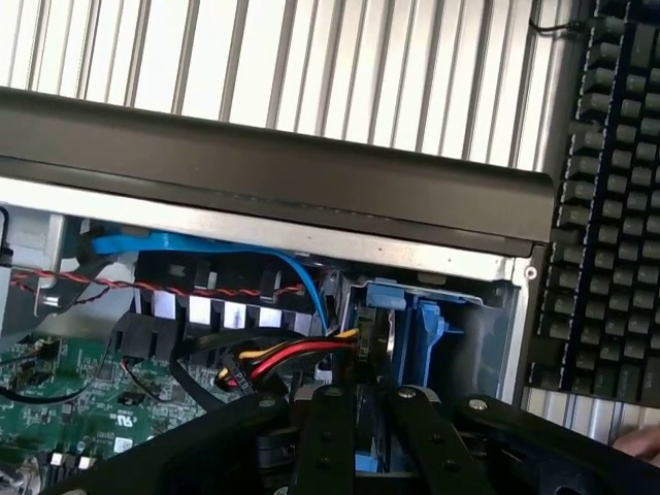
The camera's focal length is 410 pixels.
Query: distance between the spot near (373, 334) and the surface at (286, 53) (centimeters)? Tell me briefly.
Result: Somewhere around 26.7 cm.
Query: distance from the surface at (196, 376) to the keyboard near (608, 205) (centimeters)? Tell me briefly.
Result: Roughly 33.9 cm.
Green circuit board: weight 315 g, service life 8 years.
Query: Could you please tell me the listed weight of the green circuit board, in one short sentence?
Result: The green circuit board's listed weight is 315 g.
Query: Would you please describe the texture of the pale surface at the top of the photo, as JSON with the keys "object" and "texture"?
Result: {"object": "pale surface", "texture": "ridged, with parallel lines"}
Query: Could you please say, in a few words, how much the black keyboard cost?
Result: Can't tell from the photo.
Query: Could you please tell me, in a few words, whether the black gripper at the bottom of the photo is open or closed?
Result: It looks nearly closed.
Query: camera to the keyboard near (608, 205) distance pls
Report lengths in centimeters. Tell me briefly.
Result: Somewhere near 30.0 cm.
